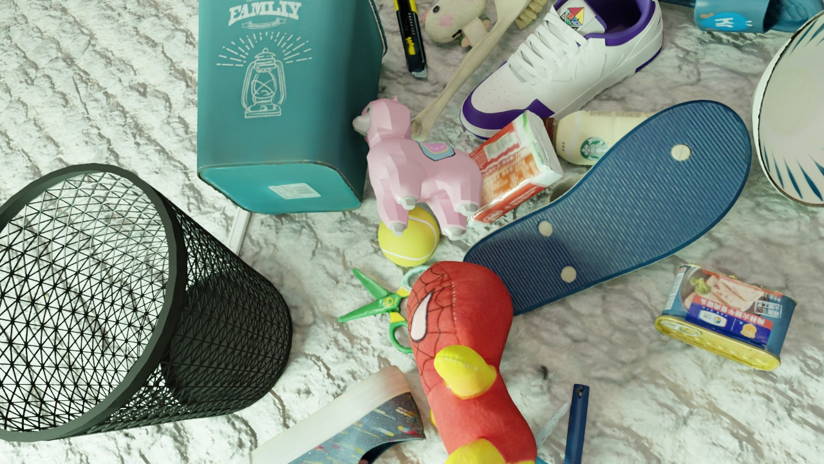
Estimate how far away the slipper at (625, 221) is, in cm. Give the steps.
Edge pixels: (510, 296), (745, 124)
True size parallel to the image plane ≈ 28.3 cm
Apparent size = √((745 - 510)² + (296 - 124)²) = 291 px
Focal length ≈ 590 px
Distance from the camera = focal length · true size / apparent size = 590 · 28.3 / 291 = 57.4 cm
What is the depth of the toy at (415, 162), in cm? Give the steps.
Edge pixels: (396, 97), (396, 235)
True size parallel to the image plane ≈ 14.0 cm
Apparent size = 235 - 97 = 138 px
Distance from the camera = focal length · true size / apparent size = 590 · 14.0 / 138 = 59.9 cm
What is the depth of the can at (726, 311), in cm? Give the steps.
Edge pixels: (668, 297), (785, 336)
True size parallel to the image plane ≈ 10.8 cm
Apparent size = √((785 - 668)² + (336 - 297)²) = 123 px
Distance from the camera = focal length · true size / apparent size = 590 · 10.8 / 123 = 51.8 cm
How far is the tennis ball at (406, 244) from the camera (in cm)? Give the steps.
Edge pixels: (381, 251), (438, 225)
True size parallel to the image plane ≈ 6.7 cm
Apparent size = √((438 - 381)² + (251 - 225)²) = 63 px
Distance from the camera = focal length · true size / apparent size = 590 · 6.7 / 63 = 62.7 cm
